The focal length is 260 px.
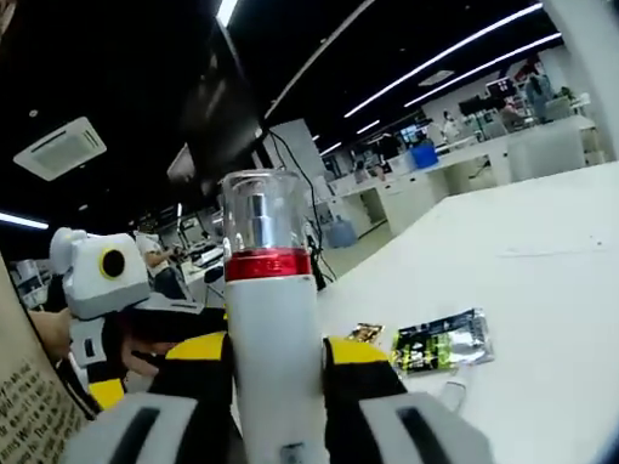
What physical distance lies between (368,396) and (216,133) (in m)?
0.754

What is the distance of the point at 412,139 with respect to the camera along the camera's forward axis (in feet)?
16.572

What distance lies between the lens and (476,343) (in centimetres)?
27.8

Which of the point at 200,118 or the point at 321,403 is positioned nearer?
the point at 321,403

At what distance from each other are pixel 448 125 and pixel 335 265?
377.3cm

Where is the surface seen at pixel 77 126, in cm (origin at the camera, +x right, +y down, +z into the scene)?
(-219.0, -101.3, 151.4)

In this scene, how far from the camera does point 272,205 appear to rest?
105 millimetres

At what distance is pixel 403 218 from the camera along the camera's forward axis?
2.937 metres

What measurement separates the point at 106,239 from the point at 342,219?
374.2 centimetres

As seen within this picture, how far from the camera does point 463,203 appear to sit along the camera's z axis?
90.4 cm

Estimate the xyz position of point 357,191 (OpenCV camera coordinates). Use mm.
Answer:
(674, -561, 3492)

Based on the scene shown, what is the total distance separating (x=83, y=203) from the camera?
3.297 metres

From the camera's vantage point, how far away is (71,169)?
203.6 centimetres

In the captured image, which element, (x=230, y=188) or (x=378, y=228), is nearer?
(x=230, y=188)

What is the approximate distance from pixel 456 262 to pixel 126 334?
2.015 ft

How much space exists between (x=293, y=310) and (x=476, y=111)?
546.5 centimetres

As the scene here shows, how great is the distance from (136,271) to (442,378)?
0.366 metres

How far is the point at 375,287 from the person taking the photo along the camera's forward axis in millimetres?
609

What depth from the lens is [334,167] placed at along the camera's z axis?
5.396m

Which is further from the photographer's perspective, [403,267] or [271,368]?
[403,267]

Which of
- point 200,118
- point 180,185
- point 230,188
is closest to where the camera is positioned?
point 230,188

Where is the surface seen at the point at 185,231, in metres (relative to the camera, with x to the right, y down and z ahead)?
(-2.449, -0.002, 4.626)

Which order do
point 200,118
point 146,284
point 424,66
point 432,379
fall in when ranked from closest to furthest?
point 146,284
point 432,379
point 200,118
point 424,66
